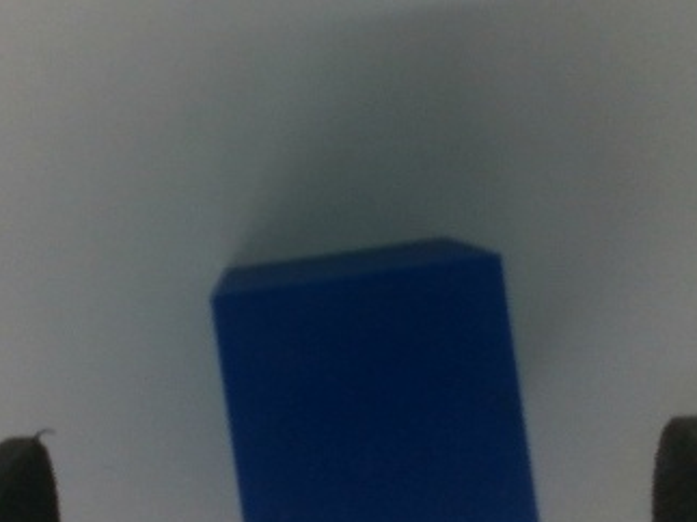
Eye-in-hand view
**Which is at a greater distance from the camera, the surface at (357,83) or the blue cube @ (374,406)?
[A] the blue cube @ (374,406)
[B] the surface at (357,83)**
[B]

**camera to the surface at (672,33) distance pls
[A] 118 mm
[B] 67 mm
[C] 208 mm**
[C]

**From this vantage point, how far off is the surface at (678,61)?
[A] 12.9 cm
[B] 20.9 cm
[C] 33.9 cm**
[B]

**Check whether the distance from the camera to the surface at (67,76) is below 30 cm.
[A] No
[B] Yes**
[B]

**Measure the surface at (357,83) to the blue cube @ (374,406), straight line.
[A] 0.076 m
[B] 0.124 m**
[A]

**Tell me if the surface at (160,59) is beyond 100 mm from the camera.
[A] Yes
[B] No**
[A]

